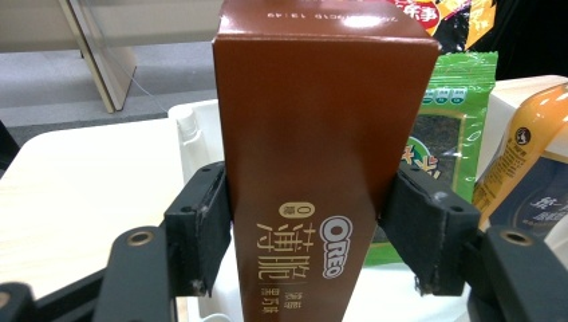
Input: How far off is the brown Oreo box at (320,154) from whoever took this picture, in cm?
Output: Somewhere near 7 cm.
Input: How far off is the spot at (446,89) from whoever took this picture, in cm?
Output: Somewhere near 19 cm.
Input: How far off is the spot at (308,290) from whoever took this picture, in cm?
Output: Somewhere near 11 cm.
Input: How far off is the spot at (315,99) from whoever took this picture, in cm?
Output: Somewhere near 6 cm.
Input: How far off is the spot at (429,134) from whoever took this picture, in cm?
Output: Somewhere near 20 cm.
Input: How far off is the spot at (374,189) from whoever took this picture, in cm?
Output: Somewhere near 8 cm.
